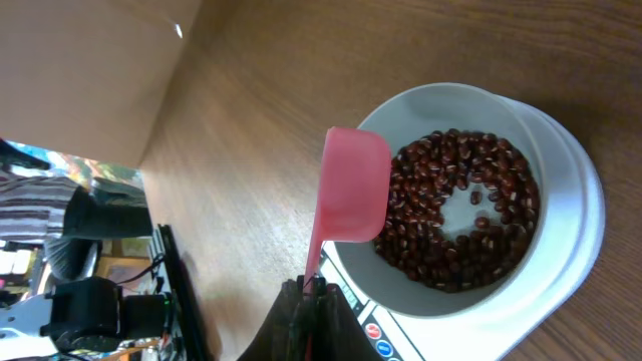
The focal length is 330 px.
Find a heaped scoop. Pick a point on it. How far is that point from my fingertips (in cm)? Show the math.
Where the fingertips would meet: pixel (317, 299), depth: about 9.5 cm
Heaped scoop: pixel (355, 161), depth: about 11.2 cm
Ahead = object depth - fingertip depth = 11.2 - 9.5 = 1.7 cm
Right of the fingertips: about 1.3 cm
Down from the fingertips: about -4.1 cm
Straight-line distance = sqrt(ahead^2 + right^2 + down^2) = sqrt(1.7^2 + 1.3^2 + (-4.1)^2) = 4.6 cm
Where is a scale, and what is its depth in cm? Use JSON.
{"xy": [408, 339], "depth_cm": 22.0}
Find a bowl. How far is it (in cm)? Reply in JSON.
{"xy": [435, 106], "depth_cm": 18.7}
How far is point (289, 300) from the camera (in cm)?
7.8
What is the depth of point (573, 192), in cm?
15.8
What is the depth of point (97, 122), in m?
0.83
